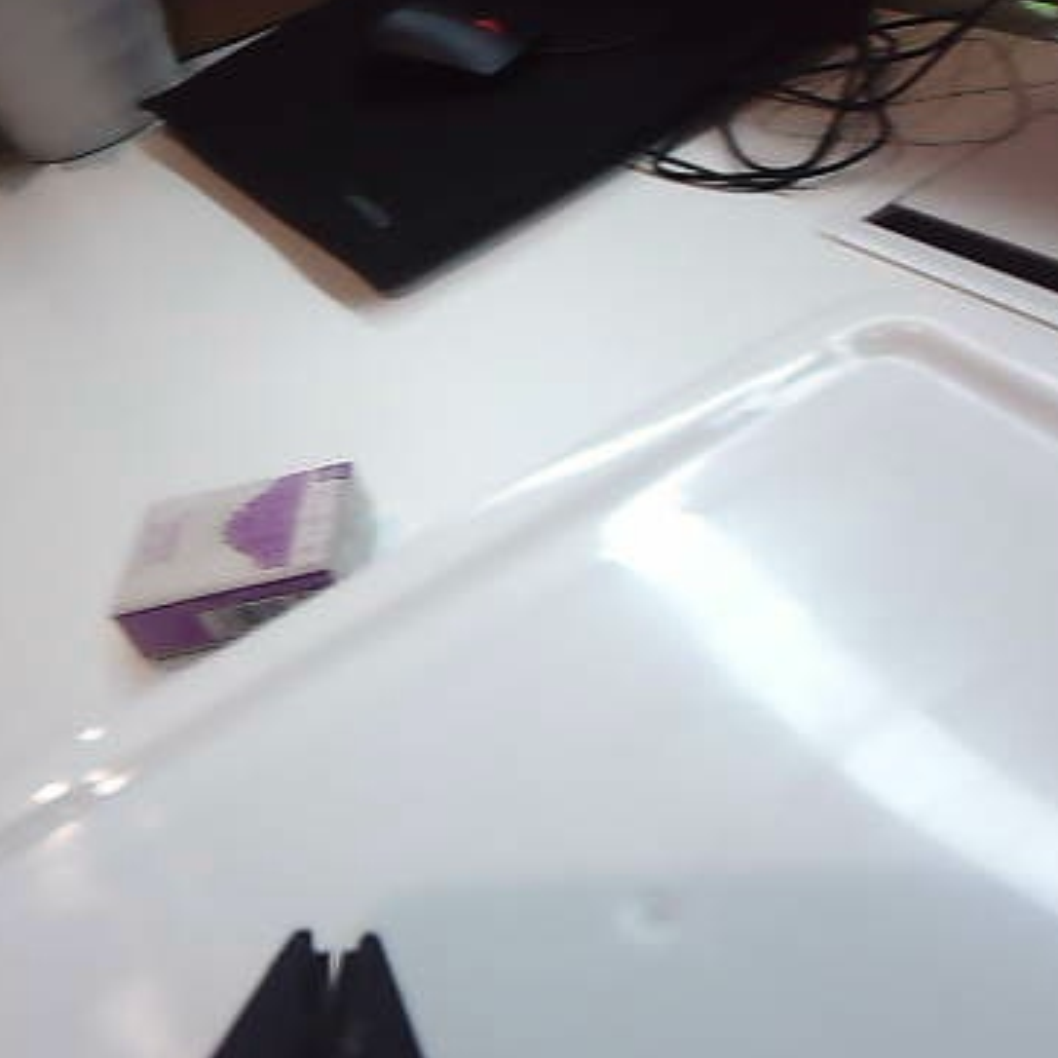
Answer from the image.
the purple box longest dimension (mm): 80
